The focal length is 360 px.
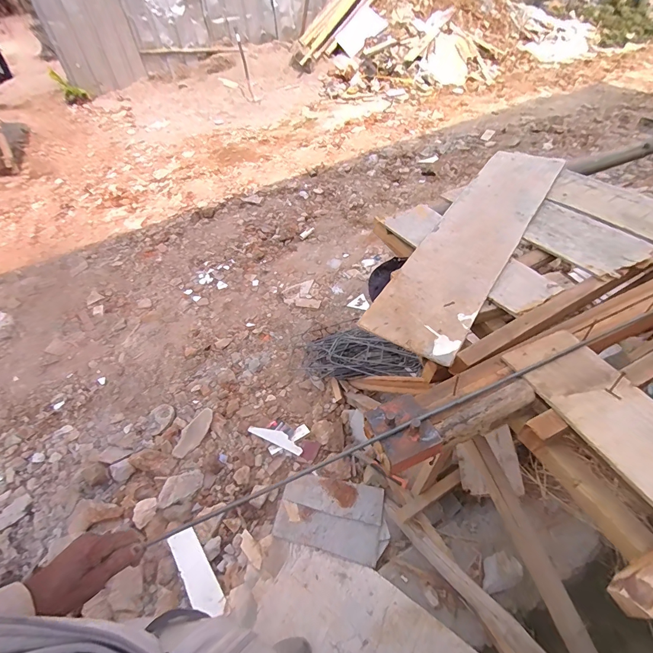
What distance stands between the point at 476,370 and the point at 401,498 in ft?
3.177

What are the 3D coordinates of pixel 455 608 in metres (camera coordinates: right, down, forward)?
(0.426, 0.933, 1.205)

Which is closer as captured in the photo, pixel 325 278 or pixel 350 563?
pixel 350 563

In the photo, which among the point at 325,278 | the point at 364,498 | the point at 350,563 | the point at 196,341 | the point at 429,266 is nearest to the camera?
the point at 429,266

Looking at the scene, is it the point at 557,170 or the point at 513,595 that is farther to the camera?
the point at 513,595

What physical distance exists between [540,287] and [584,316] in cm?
10.5

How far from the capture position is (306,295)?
2.316 metres

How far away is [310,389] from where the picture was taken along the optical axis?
1.777m

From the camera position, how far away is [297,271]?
2490 mm

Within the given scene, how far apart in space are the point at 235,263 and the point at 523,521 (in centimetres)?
223.6

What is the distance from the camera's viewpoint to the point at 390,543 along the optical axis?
1.398m

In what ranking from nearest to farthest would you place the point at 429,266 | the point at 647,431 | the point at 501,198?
the point at 647,431 < the point at 429,266 < the point at 501,198

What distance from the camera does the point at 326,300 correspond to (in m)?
2.282

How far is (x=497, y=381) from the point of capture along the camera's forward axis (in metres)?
0.634

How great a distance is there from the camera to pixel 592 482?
22.69 inches

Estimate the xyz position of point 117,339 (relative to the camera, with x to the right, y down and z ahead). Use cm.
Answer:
(-119.3, 7.6, 207.6)

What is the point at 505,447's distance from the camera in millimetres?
1334

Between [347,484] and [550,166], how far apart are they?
1.344 metres

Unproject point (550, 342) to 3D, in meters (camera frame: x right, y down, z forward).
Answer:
(0.417, 0.030, 0.678)

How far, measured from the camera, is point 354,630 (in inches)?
46.26

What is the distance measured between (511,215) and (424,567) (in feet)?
3.950

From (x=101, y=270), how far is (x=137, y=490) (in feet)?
5.303
